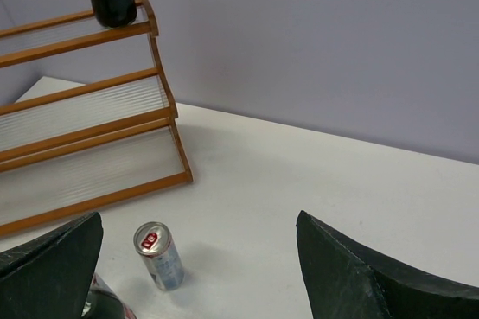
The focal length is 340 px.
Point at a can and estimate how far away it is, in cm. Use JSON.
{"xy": [153, 241], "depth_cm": 46.2}
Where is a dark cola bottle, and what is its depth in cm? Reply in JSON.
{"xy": [112, 1], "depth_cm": 48.3}
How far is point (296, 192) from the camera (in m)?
0.651
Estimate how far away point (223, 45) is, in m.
0.684
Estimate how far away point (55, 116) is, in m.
0.695
